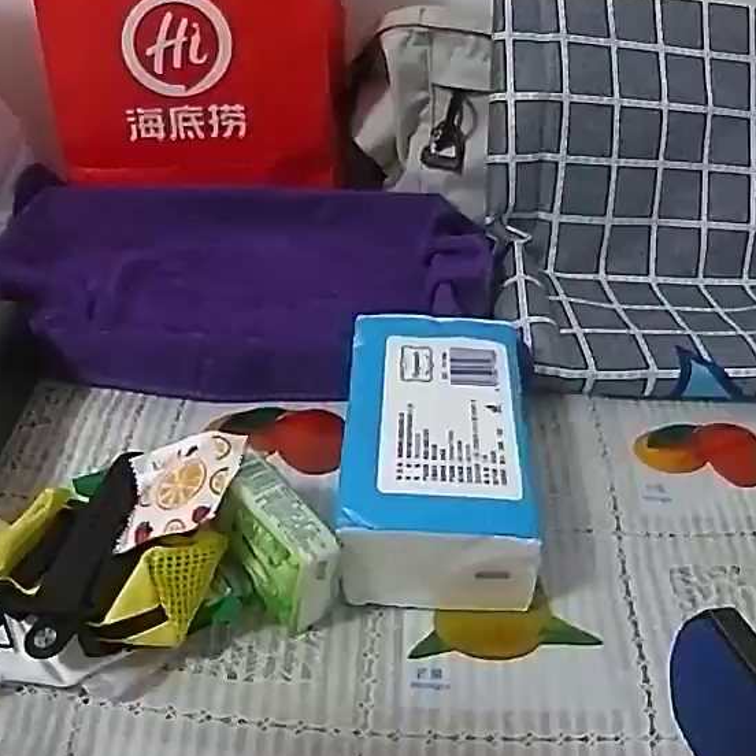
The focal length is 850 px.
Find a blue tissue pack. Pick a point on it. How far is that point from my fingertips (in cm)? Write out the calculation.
Where the fingertips would meet: at (322, 601), depth ≈ 12.9 cm
Blue tissue pack: at (437, 496), depth ≈ 35.9 cm
Forward = object depth - fingertip depth = 35.9 - 12.9 = 23.0 cm
Right of the fingertips ≈ 5.2 cm
Down from the fingertips ≈ 1.8 cm
Distance = sqrt(forward^2 + right^2 + down^2) = sqrt(23.0^2 + 5.2^2 + 1.8^2) = 23.6 cm
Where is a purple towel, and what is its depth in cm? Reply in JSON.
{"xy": [156, 292], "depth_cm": 59.5}
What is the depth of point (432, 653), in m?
0.357
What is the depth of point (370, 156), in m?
0.656
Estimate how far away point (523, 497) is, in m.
0.358
